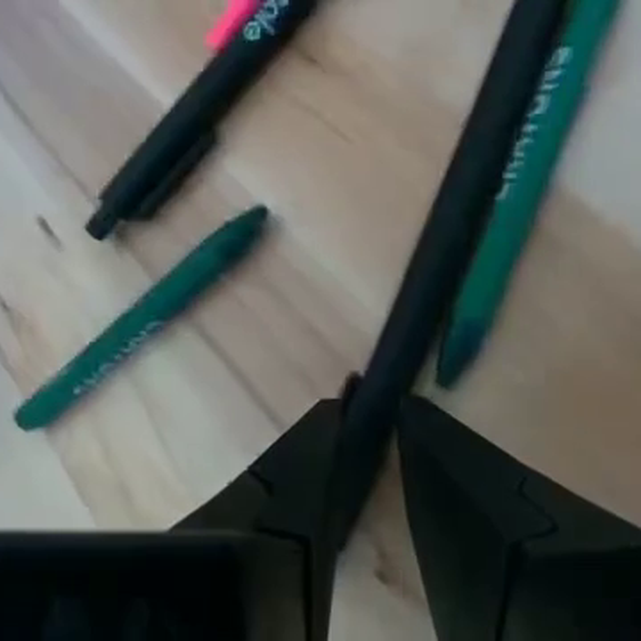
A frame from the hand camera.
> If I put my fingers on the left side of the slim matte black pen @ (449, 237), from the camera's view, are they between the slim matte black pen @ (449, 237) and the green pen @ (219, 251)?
Yes.
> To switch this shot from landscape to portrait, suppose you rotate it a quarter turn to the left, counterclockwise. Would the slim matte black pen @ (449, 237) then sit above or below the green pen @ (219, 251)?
Above.
